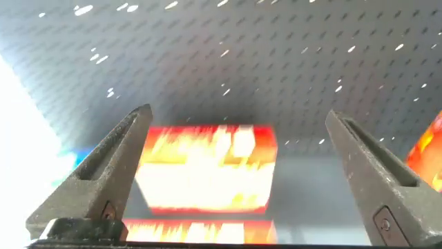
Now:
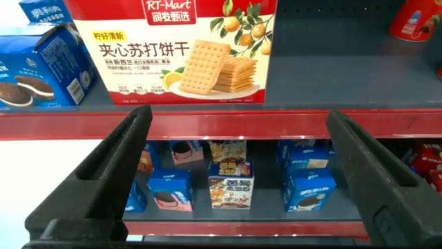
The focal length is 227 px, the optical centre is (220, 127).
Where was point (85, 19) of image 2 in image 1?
out of view
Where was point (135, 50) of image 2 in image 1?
out of view
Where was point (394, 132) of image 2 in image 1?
out of view
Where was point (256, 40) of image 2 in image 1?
out of view
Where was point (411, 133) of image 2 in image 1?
out of view
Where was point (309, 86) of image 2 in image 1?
out of view
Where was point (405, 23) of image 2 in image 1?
hidden
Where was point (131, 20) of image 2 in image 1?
out of view
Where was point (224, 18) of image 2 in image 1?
out of view
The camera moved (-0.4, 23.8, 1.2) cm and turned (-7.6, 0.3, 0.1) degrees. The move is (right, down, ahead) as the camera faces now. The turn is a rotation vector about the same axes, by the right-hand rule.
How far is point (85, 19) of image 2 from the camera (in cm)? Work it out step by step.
In image 1: out of view, so can't triangulate
Estimated depth: about 22.7 cm
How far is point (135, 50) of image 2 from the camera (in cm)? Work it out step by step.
In image 1: out of view, so can't triangulate
Estimated depth: about 25.1 cm
